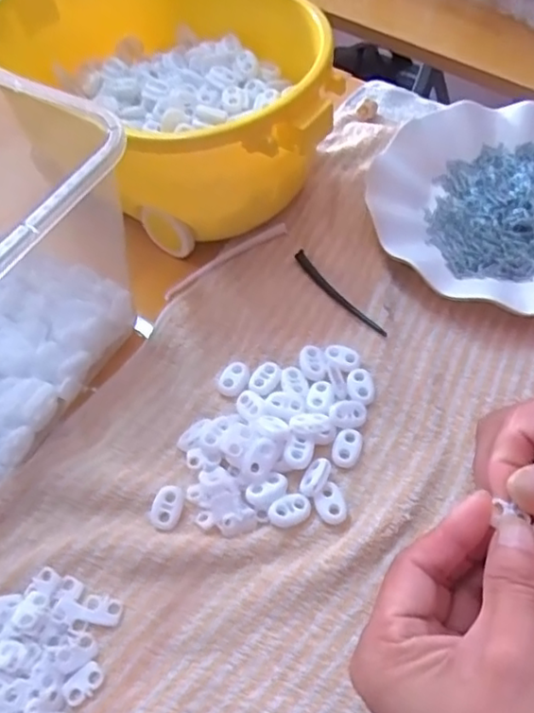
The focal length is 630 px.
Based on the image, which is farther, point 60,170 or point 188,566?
point 60,170

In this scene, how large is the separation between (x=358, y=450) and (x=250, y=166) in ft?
0.565

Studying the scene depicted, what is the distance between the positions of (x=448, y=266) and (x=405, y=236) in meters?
0.034

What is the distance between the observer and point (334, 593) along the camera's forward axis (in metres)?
0.299

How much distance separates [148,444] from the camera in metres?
0.352

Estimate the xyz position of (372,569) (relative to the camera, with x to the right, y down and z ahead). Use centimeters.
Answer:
(5.2, 10.4, 30.5)

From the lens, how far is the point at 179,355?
374 mm

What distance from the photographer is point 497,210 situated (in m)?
0.407

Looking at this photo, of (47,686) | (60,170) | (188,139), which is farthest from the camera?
(60,170)

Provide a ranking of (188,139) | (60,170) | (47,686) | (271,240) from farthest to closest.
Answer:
(60,170) > (271,240) > (188,139) > (47,686)

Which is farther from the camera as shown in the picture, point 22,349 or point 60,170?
point 60,170

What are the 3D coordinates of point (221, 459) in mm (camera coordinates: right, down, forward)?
(-24, 54, 333)

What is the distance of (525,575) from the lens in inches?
9.14

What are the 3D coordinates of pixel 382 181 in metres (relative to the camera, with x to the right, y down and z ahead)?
(0.078, -0.119, 0.422)

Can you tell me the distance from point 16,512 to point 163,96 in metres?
0.290

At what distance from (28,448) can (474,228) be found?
30.2 cm

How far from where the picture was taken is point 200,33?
18.19 inches

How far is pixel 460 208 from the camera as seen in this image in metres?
0.418

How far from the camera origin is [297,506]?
318 millimetres

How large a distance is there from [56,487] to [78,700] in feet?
0.333

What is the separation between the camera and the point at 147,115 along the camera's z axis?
0.437 m

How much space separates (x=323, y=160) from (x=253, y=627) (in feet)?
1.055

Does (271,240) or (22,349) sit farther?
(271,240)
